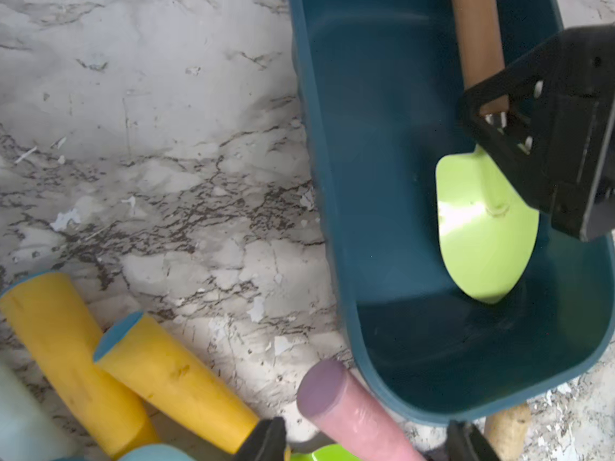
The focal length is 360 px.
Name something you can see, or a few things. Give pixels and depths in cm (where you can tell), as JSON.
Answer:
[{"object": "green-bladed shovel", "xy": [486, 224], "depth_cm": 20.8}, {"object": "teal storage box", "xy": [335, 155]}]

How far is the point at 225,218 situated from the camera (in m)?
0.214

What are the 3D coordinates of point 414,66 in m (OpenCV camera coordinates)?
(0.076, -0.107, 0.244)

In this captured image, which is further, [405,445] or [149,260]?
[149,260]

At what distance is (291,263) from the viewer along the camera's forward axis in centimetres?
21.7

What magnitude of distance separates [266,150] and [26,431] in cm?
16.0

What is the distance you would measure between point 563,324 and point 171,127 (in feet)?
0.819

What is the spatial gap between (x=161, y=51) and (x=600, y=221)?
23.0cm

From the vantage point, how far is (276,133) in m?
0.225

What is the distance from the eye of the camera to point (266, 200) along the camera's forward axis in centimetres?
21.9

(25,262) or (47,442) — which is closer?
(47,442)

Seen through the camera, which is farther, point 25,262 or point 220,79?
point 220,79

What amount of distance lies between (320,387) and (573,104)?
0.140 meters

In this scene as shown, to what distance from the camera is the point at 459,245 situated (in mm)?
213

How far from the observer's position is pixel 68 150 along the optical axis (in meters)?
0.205

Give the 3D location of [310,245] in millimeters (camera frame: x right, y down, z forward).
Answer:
(3, 9, 220)

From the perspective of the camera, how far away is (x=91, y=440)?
0.627ft

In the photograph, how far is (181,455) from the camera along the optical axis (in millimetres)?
166
